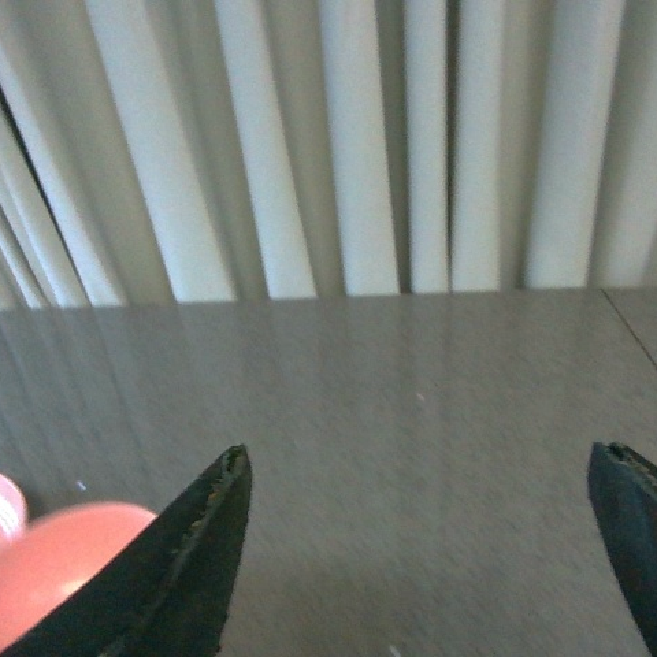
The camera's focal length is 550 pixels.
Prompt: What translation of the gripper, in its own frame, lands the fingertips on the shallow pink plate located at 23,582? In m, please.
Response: left by 0.226, down by 0.246, forward by 0.147

